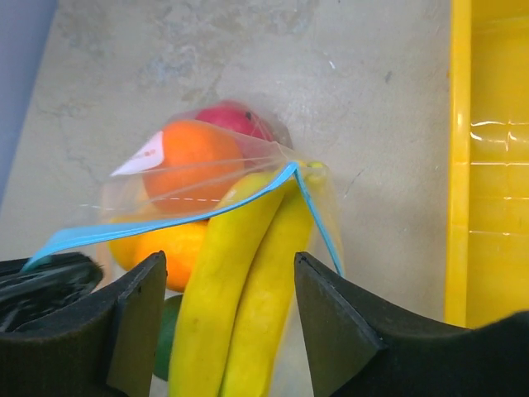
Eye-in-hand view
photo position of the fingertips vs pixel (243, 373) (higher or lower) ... Higher.
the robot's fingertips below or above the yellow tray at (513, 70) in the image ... Below.
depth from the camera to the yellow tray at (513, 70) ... 278 millimetres.
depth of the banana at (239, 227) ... 214 millimetres.
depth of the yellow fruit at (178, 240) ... 249 millimetres.
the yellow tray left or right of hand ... Right.
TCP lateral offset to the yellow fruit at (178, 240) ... Left: 37 millimetres.
